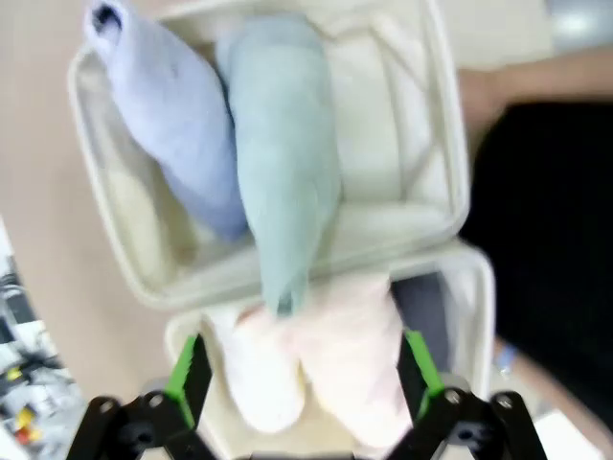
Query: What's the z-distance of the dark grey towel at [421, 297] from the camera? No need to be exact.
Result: 35 centimetres
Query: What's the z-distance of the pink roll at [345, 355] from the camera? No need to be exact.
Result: 26 centimetres
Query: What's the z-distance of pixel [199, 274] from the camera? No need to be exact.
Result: 27 centimetres
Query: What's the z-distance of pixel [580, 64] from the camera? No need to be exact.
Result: 23 centimetres
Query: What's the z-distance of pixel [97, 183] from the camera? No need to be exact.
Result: 22 centimetres
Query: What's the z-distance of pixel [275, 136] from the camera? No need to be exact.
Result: 22 centimetres
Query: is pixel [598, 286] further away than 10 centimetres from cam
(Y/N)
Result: Y
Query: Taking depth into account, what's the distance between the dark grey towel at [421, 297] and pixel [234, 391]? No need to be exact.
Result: 22 centimetres
